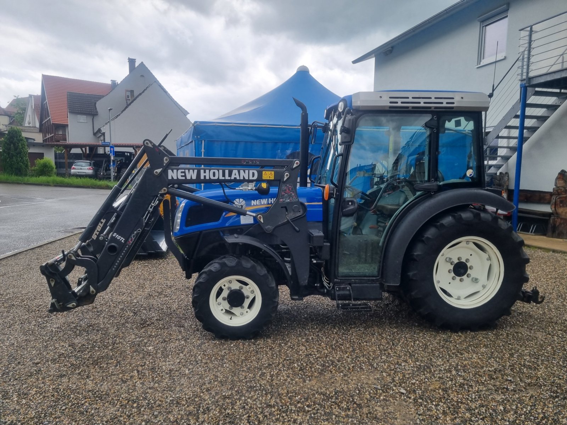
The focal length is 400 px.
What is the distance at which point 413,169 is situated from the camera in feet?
11.8

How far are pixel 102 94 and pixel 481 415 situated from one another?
4478 cm

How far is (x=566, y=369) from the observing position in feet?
9.82

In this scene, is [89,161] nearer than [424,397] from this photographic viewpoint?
No

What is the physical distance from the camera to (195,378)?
9.53 ft

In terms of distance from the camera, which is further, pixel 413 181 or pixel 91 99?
pixel 91 99

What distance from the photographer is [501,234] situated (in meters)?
3.57

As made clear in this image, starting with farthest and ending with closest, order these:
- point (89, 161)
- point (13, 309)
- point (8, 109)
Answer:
point (8, 109) > point (89, 161) > point (13, 309)

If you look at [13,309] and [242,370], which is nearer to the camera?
[242,370]

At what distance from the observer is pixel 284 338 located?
357 centimetres

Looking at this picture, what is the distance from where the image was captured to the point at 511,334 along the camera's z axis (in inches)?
142

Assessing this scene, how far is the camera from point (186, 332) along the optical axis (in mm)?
3699

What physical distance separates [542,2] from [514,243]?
812cm

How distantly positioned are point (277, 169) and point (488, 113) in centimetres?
918

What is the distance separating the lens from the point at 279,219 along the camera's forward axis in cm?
358

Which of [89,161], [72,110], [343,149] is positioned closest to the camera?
[343,149]

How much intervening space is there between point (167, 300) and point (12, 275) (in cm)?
276

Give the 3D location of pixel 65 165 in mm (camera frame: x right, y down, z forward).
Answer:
(-15659, -3402, 29062)

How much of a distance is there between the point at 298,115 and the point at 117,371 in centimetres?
784

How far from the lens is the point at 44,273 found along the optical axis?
333cm

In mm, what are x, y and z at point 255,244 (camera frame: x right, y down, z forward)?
(-238, 272, 3465)

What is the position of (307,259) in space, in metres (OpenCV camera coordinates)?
(0.21, 0.42, 3.63)

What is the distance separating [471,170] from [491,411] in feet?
6.65
